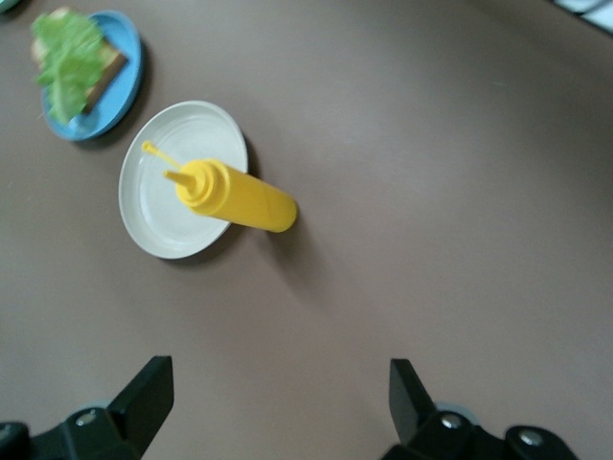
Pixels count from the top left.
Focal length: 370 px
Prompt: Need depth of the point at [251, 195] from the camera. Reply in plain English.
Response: Measured from the camera, the point at [251, 195] is 0.323m away.

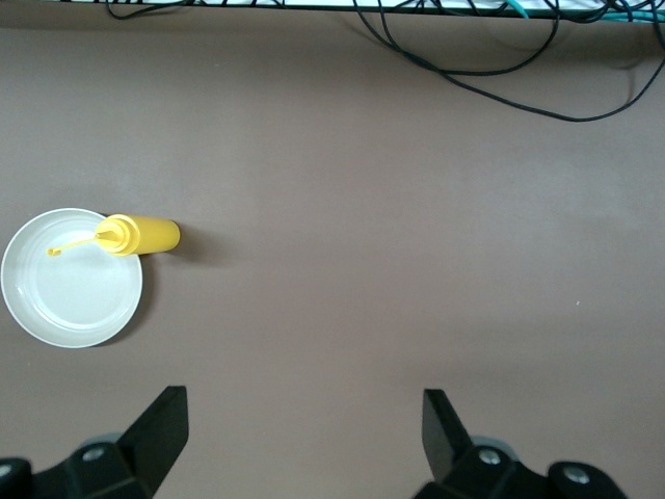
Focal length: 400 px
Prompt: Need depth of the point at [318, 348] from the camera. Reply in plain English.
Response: Measured from the camera, the point at [318, 348] is 0.598m away.

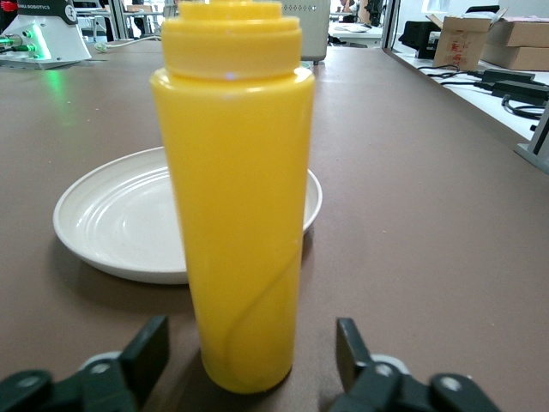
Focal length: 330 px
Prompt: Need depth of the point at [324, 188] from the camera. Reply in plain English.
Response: Measured from the camera, the point at [324, 188] is 0.328m away.

